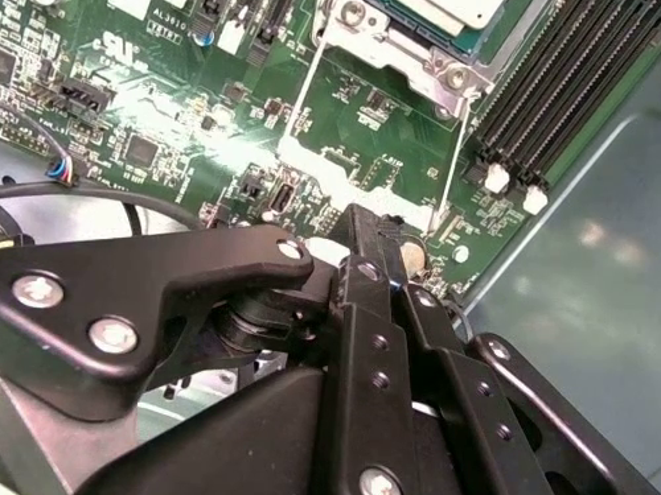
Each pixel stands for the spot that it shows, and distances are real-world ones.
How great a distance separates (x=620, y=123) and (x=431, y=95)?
0.082 metres

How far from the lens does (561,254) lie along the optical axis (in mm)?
214

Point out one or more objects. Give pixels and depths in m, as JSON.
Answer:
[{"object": "cpu cover", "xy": [414, 49], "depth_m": 0.194}]

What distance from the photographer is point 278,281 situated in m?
0.108

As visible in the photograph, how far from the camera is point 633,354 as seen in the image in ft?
0.536

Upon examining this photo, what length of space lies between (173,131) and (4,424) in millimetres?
162

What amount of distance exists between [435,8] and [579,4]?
54 mm

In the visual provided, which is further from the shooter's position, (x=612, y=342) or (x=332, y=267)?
(x=612, y=342)

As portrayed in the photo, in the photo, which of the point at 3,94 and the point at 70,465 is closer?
the point at 70,465

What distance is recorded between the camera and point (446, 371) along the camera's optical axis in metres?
0.098

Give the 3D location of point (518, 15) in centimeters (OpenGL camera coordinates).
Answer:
(7.0, 8.6, -19.6)

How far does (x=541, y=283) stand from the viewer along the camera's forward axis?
8.59 inches

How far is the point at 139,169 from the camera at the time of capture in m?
0.218

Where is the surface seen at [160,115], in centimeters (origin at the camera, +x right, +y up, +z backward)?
(-6.7, 5.2, -20.8)

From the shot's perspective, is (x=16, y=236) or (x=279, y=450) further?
(x=16, y=236)

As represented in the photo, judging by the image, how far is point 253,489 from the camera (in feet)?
0.203

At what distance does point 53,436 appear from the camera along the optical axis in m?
0.063

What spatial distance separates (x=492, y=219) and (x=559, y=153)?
40mm
